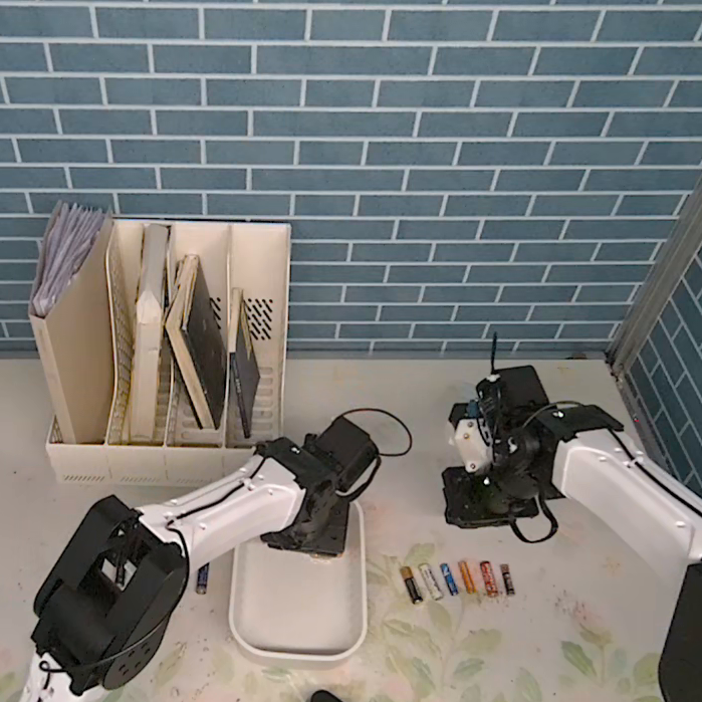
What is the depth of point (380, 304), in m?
1.195
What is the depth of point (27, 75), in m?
0.911
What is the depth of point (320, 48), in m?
0.882
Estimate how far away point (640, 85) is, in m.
0.924
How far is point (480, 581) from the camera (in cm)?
97.3
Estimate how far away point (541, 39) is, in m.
0.879
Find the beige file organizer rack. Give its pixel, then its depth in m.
(161, 362), 0.989 m
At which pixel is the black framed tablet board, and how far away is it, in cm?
(196, 342), 100.8 cm
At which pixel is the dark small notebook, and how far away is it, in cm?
(245, 375), 119.1 cm
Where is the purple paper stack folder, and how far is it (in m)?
(76, 228), 0.969 m
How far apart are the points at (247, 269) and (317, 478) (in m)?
0.453
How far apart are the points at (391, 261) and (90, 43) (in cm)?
52.2
